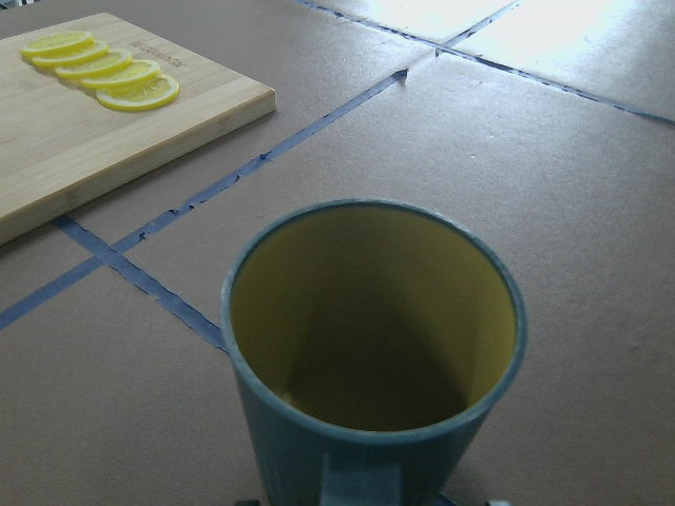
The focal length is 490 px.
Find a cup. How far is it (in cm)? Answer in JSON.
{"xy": [378, 295], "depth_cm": 18.4}
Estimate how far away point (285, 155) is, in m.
0.348
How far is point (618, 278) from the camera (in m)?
0.275
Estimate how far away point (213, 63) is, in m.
0.413
